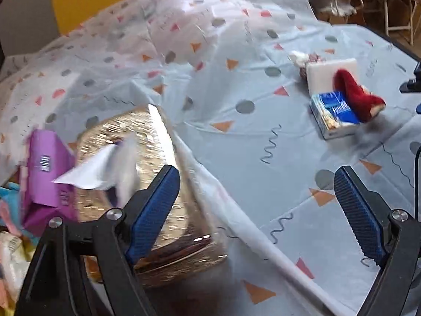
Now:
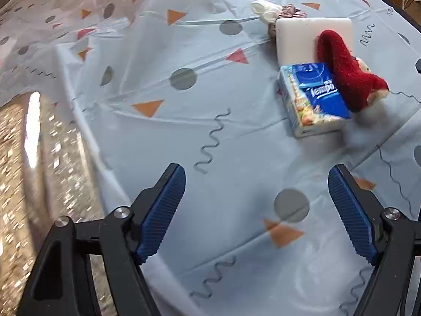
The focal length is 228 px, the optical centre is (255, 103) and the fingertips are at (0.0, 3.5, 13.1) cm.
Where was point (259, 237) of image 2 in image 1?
[307, 200]
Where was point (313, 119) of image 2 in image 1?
[335, 125]
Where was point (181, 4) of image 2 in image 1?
[235, 54]
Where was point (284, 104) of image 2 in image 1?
[316, 119]
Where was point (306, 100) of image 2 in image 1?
[329, 114]
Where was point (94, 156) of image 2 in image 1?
[190, 155]
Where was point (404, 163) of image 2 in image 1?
[402, 153]
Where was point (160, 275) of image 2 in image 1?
[250, 228]
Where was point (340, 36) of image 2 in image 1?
[349, 72]
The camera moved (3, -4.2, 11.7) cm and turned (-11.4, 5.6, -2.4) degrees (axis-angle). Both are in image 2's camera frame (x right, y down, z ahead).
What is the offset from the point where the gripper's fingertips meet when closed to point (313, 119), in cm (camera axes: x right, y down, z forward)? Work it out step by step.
Match in image 1: (335, 125)
Lens distortion: small
Corrected for the turn = (335, 125) rotated by (11.4, -5.6, 2.4) degrees = (311, 82)
Parallax in y = 82 - 119 = -37 px
Pixels from centre = 82 - 103 = -21 px
Depth = (focal length * move down - pixels from centre * move ahead) / parallax = (228 * (-4.2) - (-21) * 11.7) / (-37) = (-957.6 - (-245.7)) / (-37) = -711.9 / (-37) = 19.2 cm
Right of the camera = (x - centre x) * depth / focal length = (313 - 255) * 19.2 / 228 = 4.9 cm
Down from the camera = (y - centre y) * depth / focal length = (119 - 103) * 19.2 / 228 = 1.3 cm
Offset = (right, down, depth) - fingertips = (4.9, 1.3, 19.2) - (0.0, 3.5, 13.1) = (4.9, -2.2, 6.1) cm
Between the fingers? no
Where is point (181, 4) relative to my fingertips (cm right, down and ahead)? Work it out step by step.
Match in image 1: (235, 54)
Lens distortion: too large to triangulate
Depth by eye: about 29.1 cm
Right of the camera: about -10.6 cm
Down from the camera: about -14.3 cm
Offset = (right, down, depth) - fingertips = (-10.6, -14.3, 29.1) - (0.0, 3.5, 13.1) = (-10.6, -17.8, 16.0) cm
Between the fingers? no
